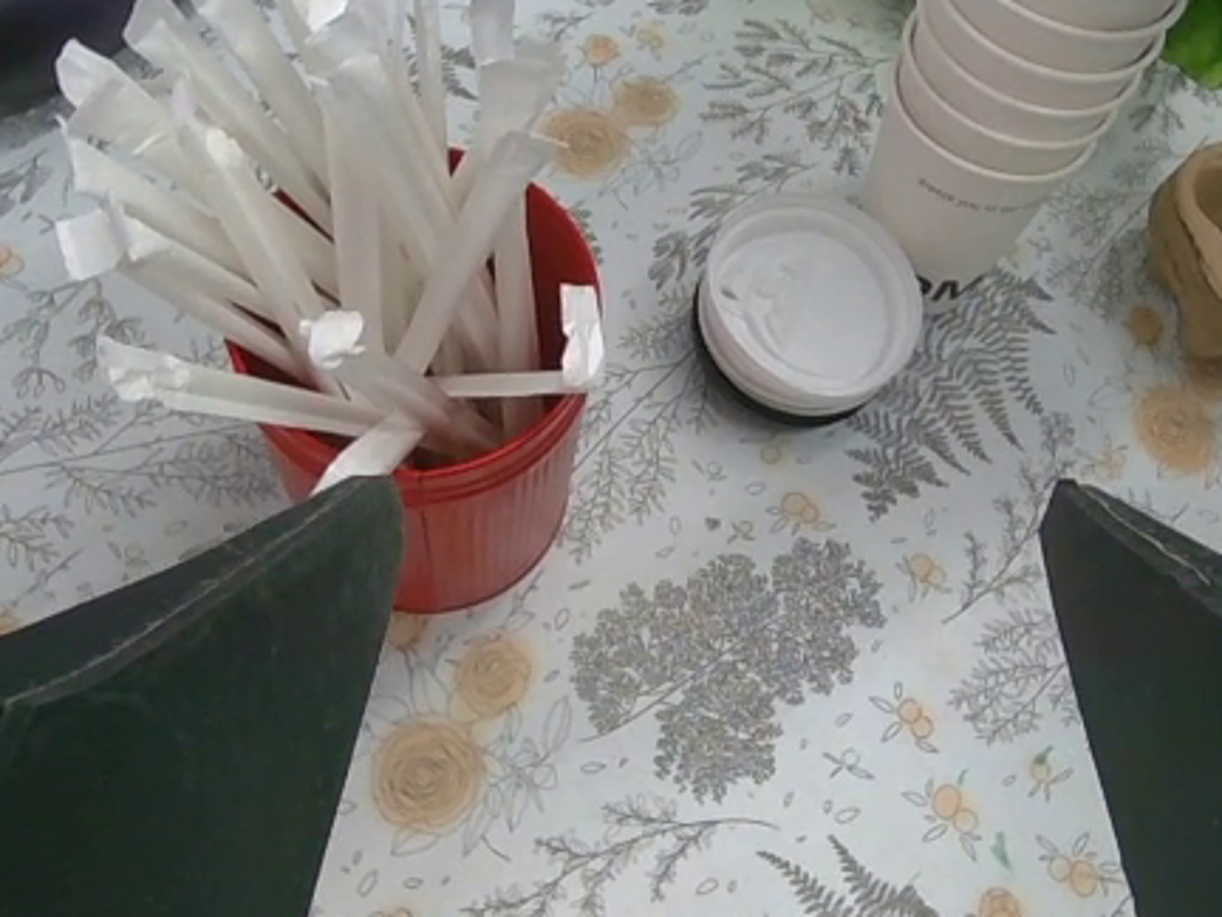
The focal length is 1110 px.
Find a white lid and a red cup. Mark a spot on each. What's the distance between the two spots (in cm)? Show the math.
White lid: at (807, 292), depth ~ 47.0 cm
Red cup: at (482, 519), depth ~ 33.6 cm
Offset across the image ~ 13.3 cm
Depth offset = 47.0 - 33.6 = 13.4 cm
Total distance = sqrt(offset across the image**2 + depth offset**2) = sqrt(13.3**2 + 13.4**2) = 18.9 cm
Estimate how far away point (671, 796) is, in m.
0.413
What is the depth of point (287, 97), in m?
0.292
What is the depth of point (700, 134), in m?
0.546
